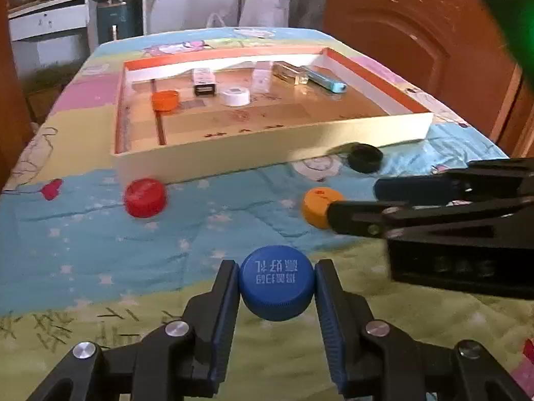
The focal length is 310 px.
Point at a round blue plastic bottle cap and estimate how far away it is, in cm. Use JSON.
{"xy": [277, 289], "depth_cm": 10.9}
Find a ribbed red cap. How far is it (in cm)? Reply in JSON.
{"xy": [145, 197], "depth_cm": 19.2}
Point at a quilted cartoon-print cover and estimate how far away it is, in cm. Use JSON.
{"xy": [88, 240], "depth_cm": 17.0}
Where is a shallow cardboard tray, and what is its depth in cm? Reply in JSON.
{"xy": [272, 145], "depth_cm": 23.6}
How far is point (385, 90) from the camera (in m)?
0.348
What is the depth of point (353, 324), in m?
0.081
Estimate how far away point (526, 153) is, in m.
0.518
